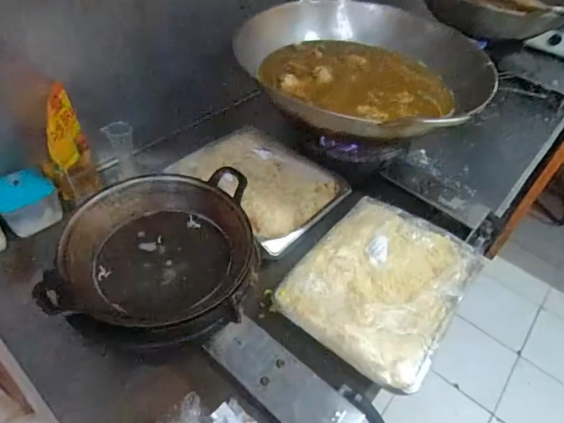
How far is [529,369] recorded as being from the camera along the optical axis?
62.07 inches

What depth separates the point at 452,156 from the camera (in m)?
1.114

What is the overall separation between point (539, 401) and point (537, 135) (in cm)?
102.1

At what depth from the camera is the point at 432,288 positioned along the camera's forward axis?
0.742m

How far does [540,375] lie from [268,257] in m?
1.424

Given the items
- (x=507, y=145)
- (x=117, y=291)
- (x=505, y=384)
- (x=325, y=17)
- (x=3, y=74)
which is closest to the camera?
(x=117, y=291)

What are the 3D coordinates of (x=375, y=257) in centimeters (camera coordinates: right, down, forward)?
(17.9, 8.7, 76.4)

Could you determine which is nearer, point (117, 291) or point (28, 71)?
point (117, 291)

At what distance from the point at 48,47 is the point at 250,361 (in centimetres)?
67.5

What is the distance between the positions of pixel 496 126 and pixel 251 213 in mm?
886

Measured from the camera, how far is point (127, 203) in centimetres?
68.9

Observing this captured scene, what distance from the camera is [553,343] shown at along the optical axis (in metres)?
1.613

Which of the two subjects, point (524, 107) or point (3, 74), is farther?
point (524, 107)

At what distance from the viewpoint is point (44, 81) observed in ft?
2.505

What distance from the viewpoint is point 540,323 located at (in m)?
1.678

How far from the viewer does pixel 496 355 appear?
1637 mm

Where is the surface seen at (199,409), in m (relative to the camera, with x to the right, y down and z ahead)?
(-0.125, 0.301, 0.606)

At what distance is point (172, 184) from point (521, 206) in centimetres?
159.3

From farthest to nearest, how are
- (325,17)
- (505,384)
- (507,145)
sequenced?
(505,384) → (507,145) → (325,17)

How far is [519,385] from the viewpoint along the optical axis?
1580mm

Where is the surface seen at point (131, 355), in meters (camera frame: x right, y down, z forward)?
(-0.229, 0.218, 0.606)

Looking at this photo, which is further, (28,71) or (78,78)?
(78,78)

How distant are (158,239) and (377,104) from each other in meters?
0.523
